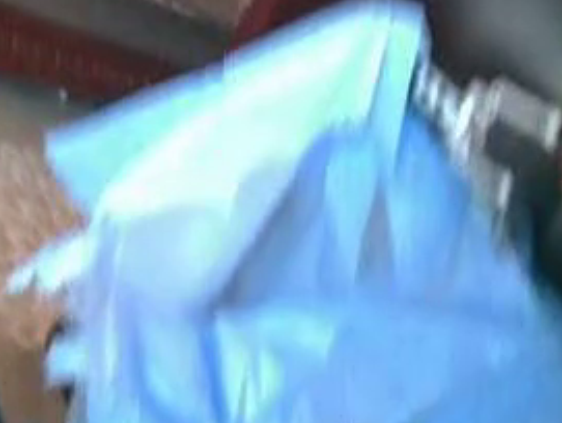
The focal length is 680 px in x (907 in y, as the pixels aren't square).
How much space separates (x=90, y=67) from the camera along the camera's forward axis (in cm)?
106.3

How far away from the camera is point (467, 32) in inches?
37.28

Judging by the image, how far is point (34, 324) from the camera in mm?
833

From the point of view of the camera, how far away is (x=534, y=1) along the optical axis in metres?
1.01

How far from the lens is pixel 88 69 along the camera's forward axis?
1.06 meters

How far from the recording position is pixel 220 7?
108.0 cm

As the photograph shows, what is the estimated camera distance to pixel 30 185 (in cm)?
98.9
